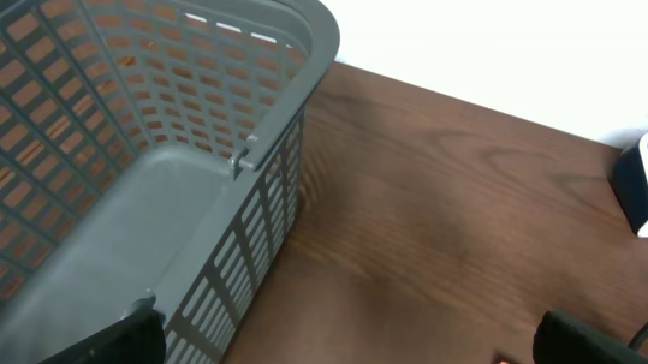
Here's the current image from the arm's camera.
Between the spot at [125, 99] and the spot at [201, 27], the object deeper in the scene is the spot at [125, 99].
Relative to the camera, the spot at [548, 227] sits at a depth of 50.9cm.
The spot at [385, 323] is at a depth of 44.6cm.
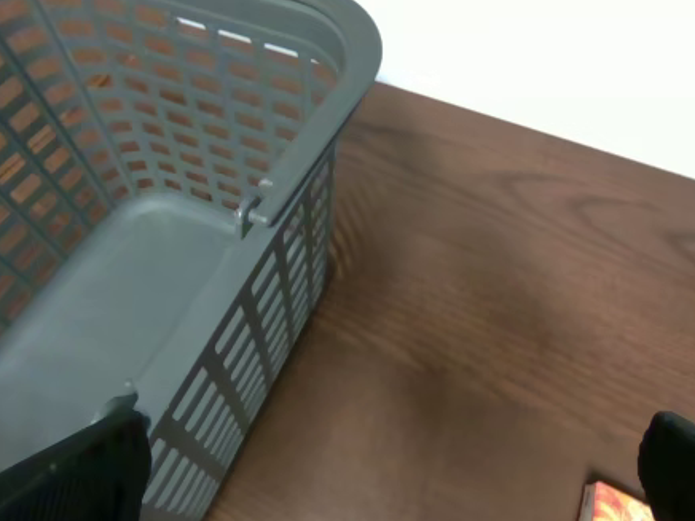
Between the spot at [612, 351] and the spot at [448, 45], the object deeper in the scene is the spot at [448, 45].
Relative to the camera, the spot at [155, 133] sits at a depth of 47.6cm.
The spot at [252, 137] is at a depth of 42.0cm.
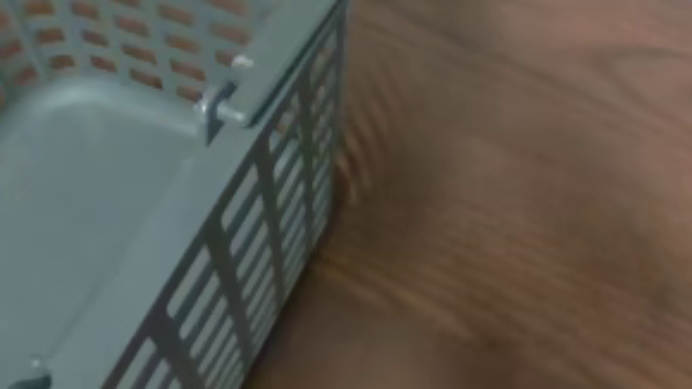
Between the spot at [235, 125] and the spot at [566, 383], the object deeper in the scene is the spot at [566, 383].
Relative to the camera, the spot at [118, 289] sits at a depth of 20.9cm.
The spot at [561, 380] is at a depth of 46.1cm.
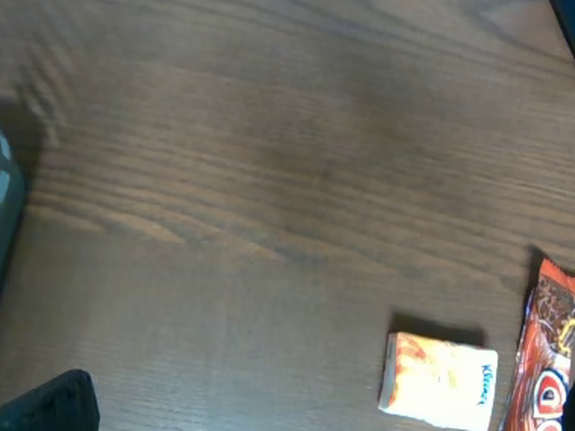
Between the spot at [185, 361] and the spot at [329, 5], the object deeper in the scene is the spot at [329, 5].
Relative to the camera, the spot at [495, 52] sits at a depth of 42.1cm.
The spot at [222, 251] is at a depth of 37.2cm.
